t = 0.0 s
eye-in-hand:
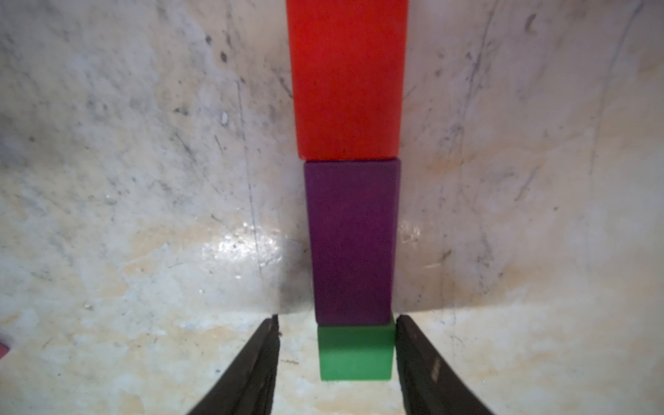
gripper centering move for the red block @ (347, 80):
Right 0cm, up 9cm
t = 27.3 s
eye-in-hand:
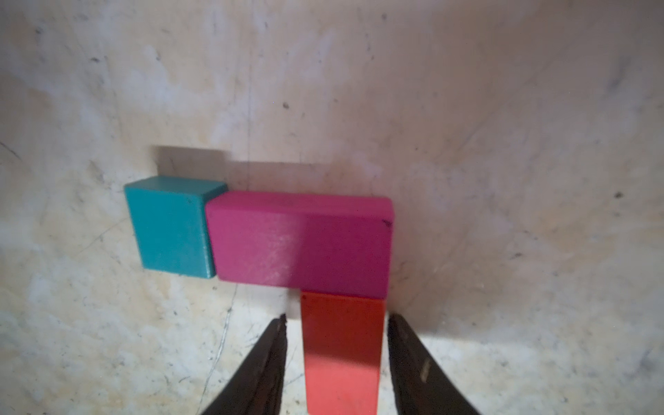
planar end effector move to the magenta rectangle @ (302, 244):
Left 1cm, up 4cm
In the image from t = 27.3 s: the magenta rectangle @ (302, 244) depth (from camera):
8cm
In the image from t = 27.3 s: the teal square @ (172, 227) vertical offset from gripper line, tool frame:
Up 4cm
